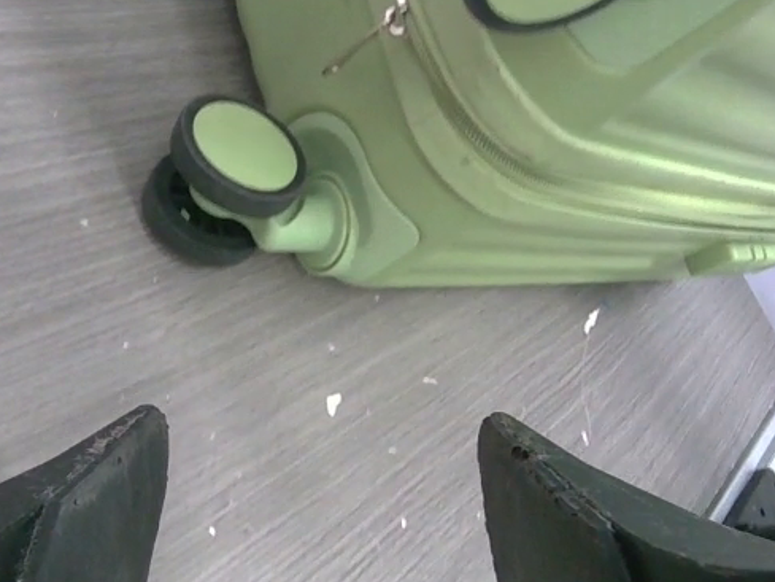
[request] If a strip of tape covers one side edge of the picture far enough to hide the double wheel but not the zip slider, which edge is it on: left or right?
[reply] left
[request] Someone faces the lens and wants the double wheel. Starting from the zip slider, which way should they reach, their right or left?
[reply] right
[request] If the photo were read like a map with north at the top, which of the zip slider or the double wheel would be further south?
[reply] the double wheel
